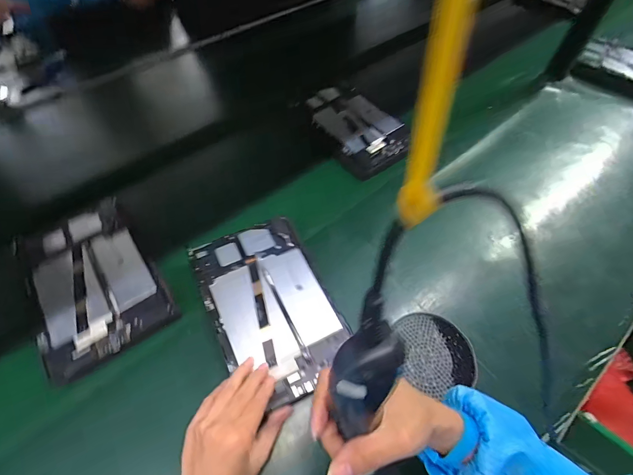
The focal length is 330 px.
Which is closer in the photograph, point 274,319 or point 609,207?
point 274,319

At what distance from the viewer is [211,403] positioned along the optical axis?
34.3cm

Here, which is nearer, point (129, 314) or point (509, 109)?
point (129, 314)

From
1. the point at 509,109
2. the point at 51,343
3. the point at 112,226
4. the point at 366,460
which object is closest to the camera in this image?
the point at 366,460

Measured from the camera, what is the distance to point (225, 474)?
300 mm

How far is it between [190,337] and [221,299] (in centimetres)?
6.3

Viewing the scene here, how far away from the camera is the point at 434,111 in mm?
97

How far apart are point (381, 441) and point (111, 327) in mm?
355

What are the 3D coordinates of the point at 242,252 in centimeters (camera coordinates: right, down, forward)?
(-10.5, 2.2, 46.9)

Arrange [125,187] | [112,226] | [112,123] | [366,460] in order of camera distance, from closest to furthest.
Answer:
1. [366,460]
2. [112,226]
3. [125,187]
4. [112,123]

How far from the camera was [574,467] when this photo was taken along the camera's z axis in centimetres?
31.5

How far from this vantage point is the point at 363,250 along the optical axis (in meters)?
0.51

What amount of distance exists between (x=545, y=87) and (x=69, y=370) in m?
0.93

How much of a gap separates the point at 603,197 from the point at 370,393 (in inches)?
26.33

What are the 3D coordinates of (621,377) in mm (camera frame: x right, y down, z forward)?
(610, 279, 659)

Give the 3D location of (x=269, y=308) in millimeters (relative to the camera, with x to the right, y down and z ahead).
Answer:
(-62, 93, 428)

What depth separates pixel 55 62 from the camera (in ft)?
2.62

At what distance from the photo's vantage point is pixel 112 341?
402 mm

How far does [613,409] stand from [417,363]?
1.757 feet

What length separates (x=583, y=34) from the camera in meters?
0.61

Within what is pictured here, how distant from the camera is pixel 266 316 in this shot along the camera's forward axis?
42.2 centimetres

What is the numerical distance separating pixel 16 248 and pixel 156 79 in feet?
2.26

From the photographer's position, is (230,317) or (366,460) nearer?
(366,460)
